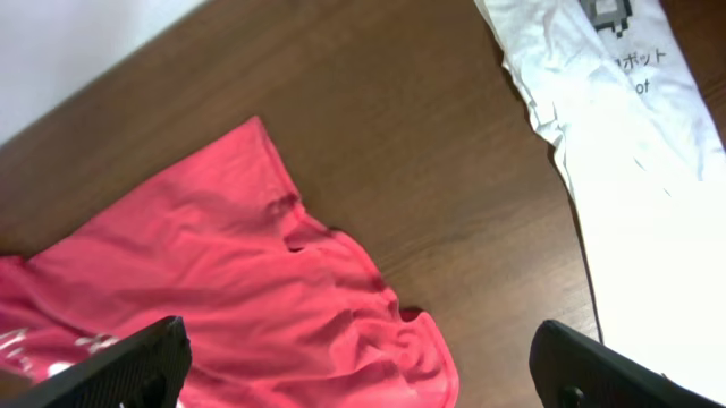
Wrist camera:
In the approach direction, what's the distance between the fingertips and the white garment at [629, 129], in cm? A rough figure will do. roughly 31 centimetres
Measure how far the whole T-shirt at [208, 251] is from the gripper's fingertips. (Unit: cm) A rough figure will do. roughly 42 centimetres
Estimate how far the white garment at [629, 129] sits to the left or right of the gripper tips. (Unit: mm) right 280 millimetres
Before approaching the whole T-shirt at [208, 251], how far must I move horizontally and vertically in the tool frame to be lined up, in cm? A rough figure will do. left 19 centimetres, down 18 centimetres
